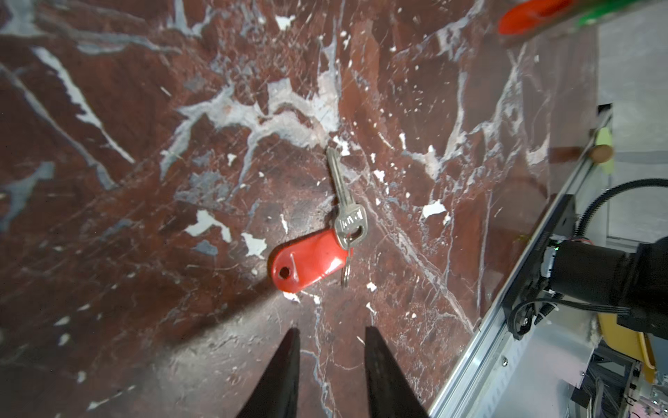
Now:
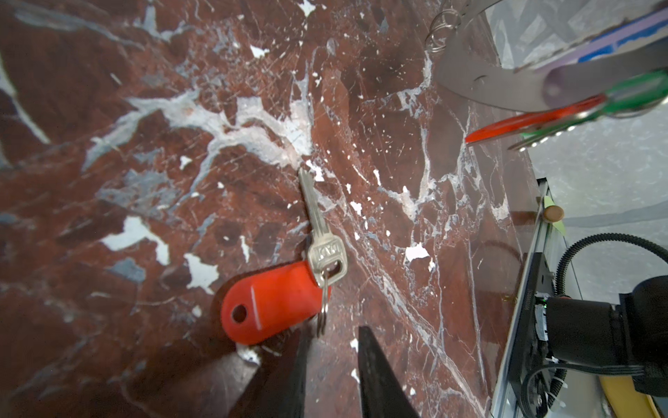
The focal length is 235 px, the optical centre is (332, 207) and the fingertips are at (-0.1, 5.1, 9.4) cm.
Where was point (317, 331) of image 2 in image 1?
[341, 280]
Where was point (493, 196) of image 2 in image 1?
[532, 138]
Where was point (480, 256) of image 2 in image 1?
[500, 204]
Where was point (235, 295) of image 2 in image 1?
[280, 260]
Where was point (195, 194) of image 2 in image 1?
[242, 185]
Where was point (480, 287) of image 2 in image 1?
[494, 231]
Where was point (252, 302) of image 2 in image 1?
[292, 265]
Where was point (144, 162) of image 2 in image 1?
[201, 164]
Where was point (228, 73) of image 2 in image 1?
[257, 58]
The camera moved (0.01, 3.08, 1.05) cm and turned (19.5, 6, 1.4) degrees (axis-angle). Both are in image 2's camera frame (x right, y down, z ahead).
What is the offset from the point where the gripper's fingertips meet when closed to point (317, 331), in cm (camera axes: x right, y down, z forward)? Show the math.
Same point in image 1: (341, 280)
Lens distortion: small
Corrected for the turn = (341, 280) rotated by (-19.5, -6, -1.4) degrees = (319, 383)
Shift in y = 383 - 331 = 52 px
Pixels from centre = 383 - 207 = 176 px
Depth = (focal length × move down - pixels from centre × move ahead) / shift = (235 × 3.08 - 176 × 1.05) / 52 = (723.8 - 184.8) / 52 = 539 / 52 = 10.4 cm
Right of the camera ≈ -0.7 cm
Down from the camera ≈ 5.1 cm
From the fingertips = (right, down, depth) - fingertips = (-0.7, 5.1, 10.4) - (-0.1, 5.1, 9.4) = (-0.6, 0.0, 1.0) cm
Would the fingertips close on that exact spot? maybe
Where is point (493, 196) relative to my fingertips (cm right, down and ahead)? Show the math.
Same point in image 1: (532, 138)
Lens distortion: small, but non-square pixels can throw off triangulation
Depth ≈ 27.5 cm
Right of the camera = (x - centre x) × depth / focal length = (493 - 332) × 27.5 / 235 = 18.8 cm
Down from the camera = (y - centre y) × depth / focal length = (196 - 207) × 27.5 / 235 = -1.3 cm
From the fingertips = (right, down, depth) - fingertips = (18.8, -1.3, 27.5) - (-0.1, 5.1, 9.4) = (18.9, -6.4, 18.1) cm
Would the fingertips close on that exact spot? no
